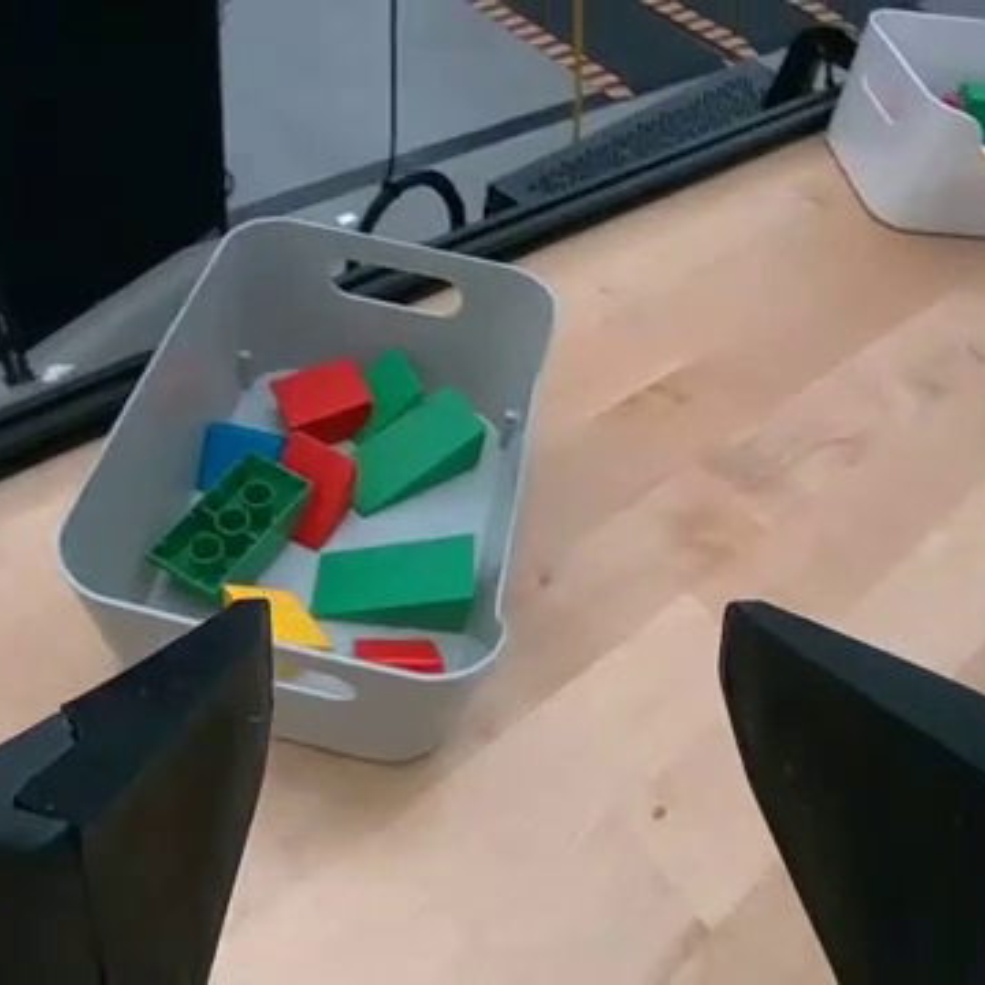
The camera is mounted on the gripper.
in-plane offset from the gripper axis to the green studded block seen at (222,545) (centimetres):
left 8.5, down 7.7
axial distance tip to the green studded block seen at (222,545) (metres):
0.218
